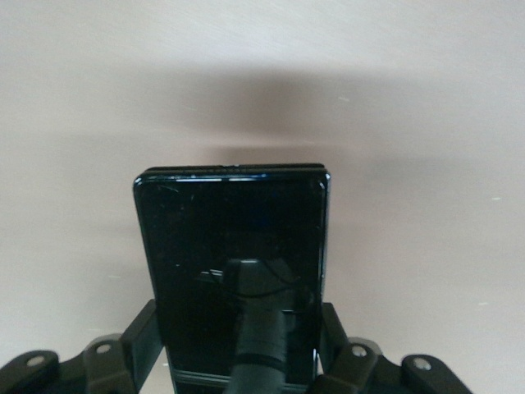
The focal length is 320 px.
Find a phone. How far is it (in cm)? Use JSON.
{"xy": [234, 234], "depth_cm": 11.7}
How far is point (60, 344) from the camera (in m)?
0.268
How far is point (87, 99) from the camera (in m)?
0.185
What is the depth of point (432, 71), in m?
0.172
